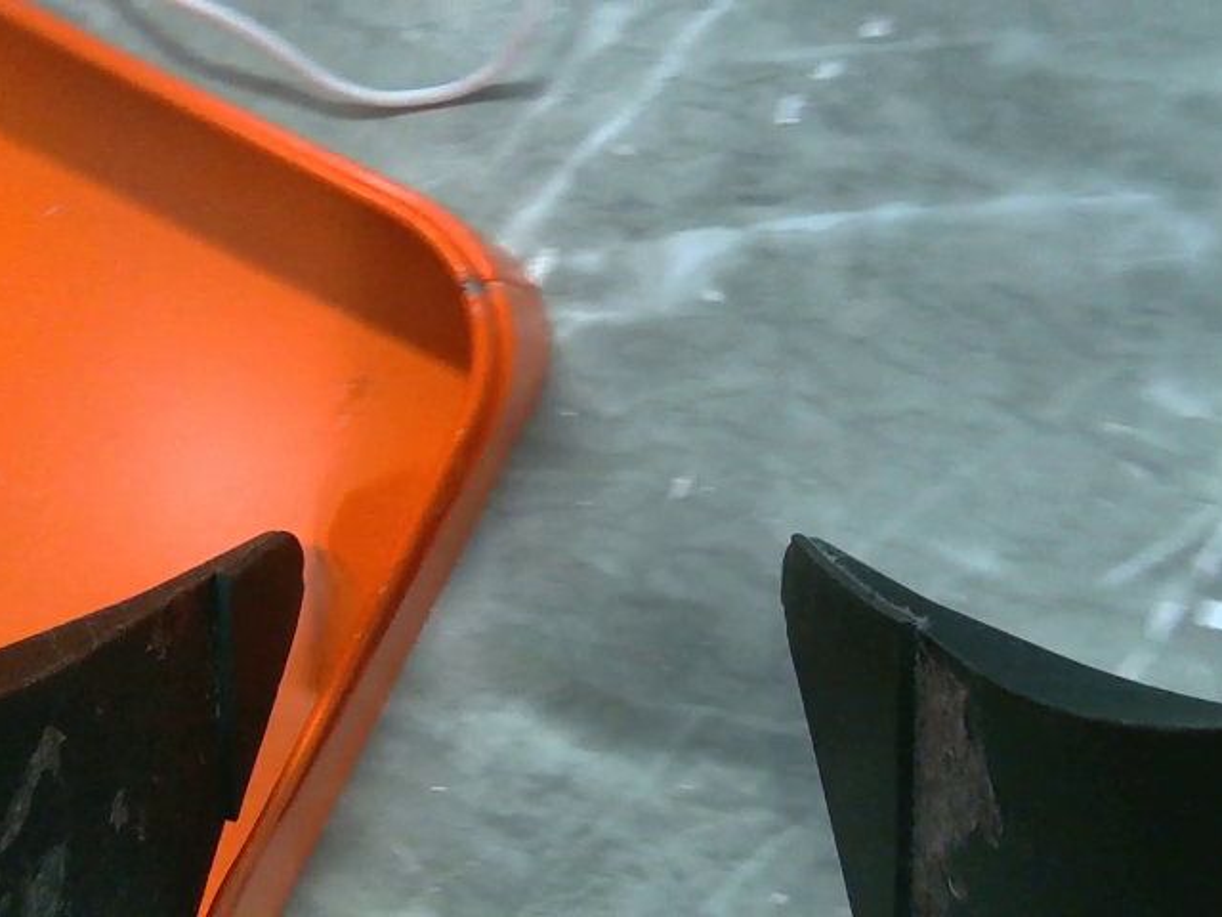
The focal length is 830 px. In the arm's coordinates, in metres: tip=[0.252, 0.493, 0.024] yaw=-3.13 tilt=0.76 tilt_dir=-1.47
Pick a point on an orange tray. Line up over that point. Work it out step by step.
Orange tray: at (77, 276)
Going straight down, the gripper lands at: (548, 543)
Gap right in the picture ≈ -0.090 m
Gap up in the picture ≈ 0.052 m
Picture right, in the arm's axes = (cos(yaw), sin(yaw)) = (cos(-3.13), sin(-3.13)) = (-1.000, -0.012)
Picture up, in the arm's axes = (-sin(yaw), cos(yaw)) = (0.012, -1.000)
Move = gap right × picture right + gap up × picture up = -0.090 × (-1.000, -0.012) + 0.052 × (0.012, -1.000) = (0.091, -0.051) m
New position = tip + move = (0.252, 0.493) + (0.091, -0.051) = (0.343, 0.442) m
Distance to move = √(0.091² + (-0.051)²) = 0.104 m
Lined up to begin with (within 0.02 m)? 0.104 ≥ 0.02, so no
